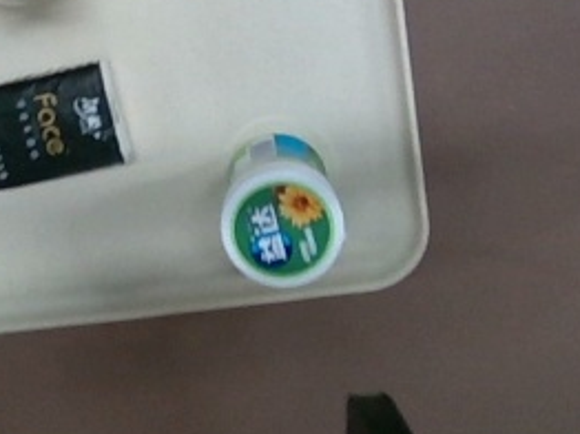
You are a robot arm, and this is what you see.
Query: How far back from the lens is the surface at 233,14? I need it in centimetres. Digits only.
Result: 43.1
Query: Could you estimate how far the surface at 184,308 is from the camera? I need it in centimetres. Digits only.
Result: 48.0
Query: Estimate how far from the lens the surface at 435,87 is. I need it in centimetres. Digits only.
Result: 44.9
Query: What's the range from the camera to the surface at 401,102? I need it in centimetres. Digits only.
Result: 44.8
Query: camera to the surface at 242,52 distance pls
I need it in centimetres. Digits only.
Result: 43.7
